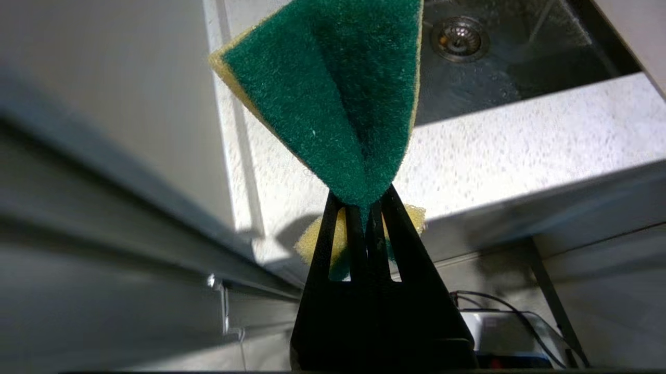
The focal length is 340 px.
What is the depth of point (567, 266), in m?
0.904
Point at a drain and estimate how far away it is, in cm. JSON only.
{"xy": [459, 37], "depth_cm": 68.4}
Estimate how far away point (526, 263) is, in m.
1.044
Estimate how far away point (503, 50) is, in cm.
66.5
